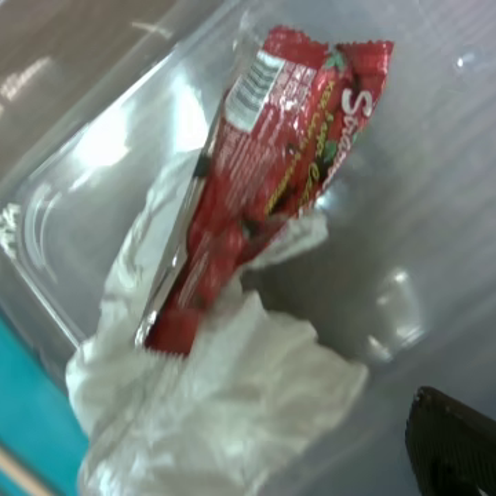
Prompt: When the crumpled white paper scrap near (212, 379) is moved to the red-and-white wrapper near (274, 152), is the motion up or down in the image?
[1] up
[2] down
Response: [1]

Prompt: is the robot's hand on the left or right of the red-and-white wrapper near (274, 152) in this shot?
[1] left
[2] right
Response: [1]

